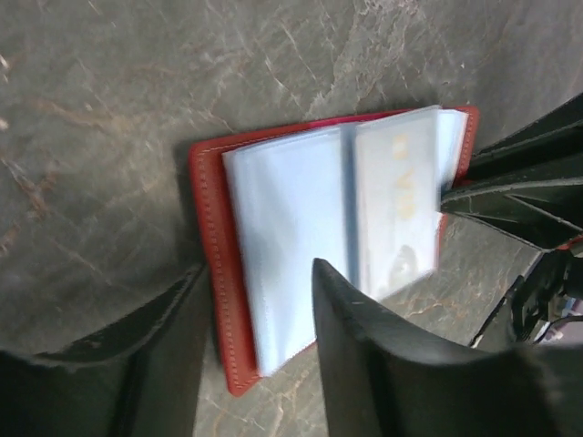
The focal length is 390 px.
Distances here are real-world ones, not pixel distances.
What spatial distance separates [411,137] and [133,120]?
0.129 meters

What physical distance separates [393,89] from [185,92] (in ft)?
0.375

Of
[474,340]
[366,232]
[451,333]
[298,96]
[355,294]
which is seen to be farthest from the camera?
[474,340]

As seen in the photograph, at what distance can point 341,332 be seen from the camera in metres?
0.096

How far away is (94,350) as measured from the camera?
0.067 metres

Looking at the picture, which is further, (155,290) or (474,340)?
(474,340)

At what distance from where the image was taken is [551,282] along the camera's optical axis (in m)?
0.404

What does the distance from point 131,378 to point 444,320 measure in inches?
10.88

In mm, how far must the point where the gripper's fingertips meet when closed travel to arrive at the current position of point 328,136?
62

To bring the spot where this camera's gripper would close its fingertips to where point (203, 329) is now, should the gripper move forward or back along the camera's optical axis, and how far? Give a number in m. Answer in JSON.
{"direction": "back", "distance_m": 0.020}

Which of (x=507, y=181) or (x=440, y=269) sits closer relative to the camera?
(x=507, y=181)

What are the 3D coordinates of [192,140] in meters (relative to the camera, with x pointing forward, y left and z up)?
(0.136, 0.035, 0.027)

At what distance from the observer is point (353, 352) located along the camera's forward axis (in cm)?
8.2

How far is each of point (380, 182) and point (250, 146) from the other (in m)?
0.071

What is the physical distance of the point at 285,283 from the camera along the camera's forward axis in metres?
0.167

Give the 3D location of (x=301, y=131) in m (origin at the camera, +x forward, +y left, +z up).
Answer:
(0.164, -0.004, 0.036)

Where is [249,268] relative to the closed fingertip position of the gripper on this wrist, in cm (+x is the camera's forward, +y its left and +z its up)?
(0.4, 0.5, 0.0)

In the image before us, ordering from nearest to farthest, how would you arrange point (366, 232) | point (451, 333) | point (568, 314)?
point (366, 232), point (451, 333), point (568, 314)

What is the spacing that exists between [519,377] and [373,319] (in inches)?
2.18

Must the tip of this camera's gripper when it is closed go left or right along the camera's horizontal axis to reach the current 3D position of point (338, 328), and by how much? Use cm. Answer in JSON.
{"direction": "right", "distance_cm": 2.4}

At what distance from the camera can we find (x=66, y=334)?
12.2 centimetres

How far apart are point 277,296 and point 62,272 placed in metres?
0.083

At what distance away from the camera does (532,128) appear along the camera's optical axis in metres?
0.216

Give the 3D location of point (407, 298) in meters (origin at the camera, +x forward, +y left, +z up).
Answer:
(0.253, -0.073, -0.050)

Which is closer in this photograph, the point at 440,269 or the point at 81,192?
the point at 81,192

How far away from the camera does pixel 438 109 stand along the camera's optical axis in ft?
0.668

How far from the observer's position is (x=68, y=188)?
0.113 meters
